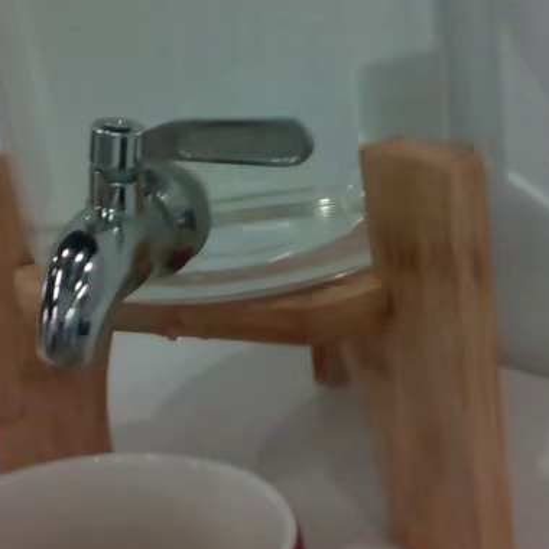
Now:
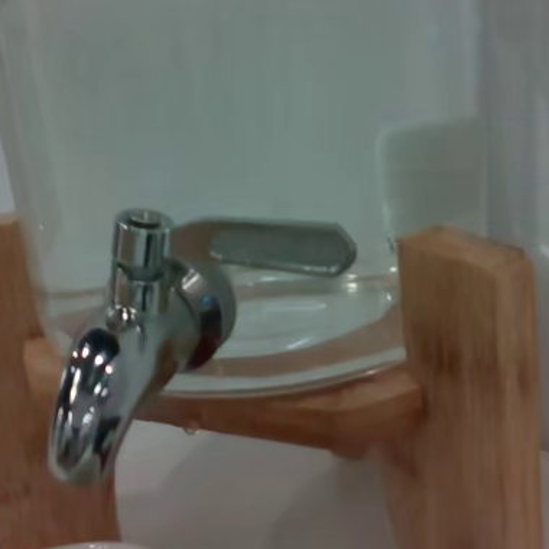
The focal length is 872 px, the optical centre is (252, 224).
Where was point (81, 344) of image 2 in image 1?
[62, 247]
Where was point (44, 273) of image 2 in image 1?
[30, 201]
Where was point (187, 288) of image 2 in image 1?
[163, 198]
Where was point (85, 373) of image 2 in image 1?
[67, 273]
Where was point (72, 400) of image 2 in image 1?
[56, 298]
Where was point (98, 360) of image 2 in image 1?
[78, 259]
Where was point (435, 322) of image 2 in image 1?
[396, 221]
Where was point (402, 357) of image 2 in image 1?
[368, 262]
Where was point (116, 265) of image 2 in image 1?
[93, 170]
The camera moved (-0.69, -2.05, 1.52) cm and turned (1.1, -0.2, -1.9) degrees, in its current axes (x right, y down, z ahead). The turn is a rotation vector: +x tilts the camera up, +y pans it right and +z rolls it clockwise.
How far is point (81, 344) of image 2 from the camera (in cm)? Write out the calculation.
In image 1: (62, 247)
Lens distortion: small
With the camera's turn undone = (62, 247) rotated by (-1.1, 0.2, 1.9) degrees = (64, 257)
Disparity in y = 257 − 344 = -87 px
Pixels from centre = 257 − 224 = 33 px
Depth = (focal length × move down − pixels from centre × move ahead) / disparity = (872 × (-2.05) − 33 × 1.52) / (-87) = (-1787.6 − 50.16) / (-87) = -1837.76 / (-87) = 21.1 cm
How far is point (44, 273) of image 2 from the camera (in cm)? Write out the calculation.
In image 1: (30, 201)
Lens distortion: small
With the camera's turn undone = (30, 201) rotated by (-1.1, 0.2, 1.9) degrees = (34, 210)
Disparity in y = 210 − 273 = -63 px
Pixels from centre = 210 − 224 = -14 px
Depth = (focal length × move down − pixels from centre × move ahead) / disparity = (872 × (-2.05) − (-14) × 1.52) / (-63) = (-1787.6 − (-21.28)) / (-63) = -1766.32 / (-63) = 28.0 cm
